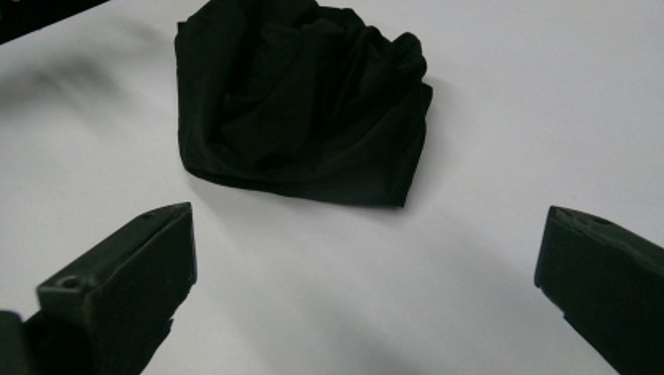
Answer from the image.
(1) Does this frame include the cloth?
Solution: Yes
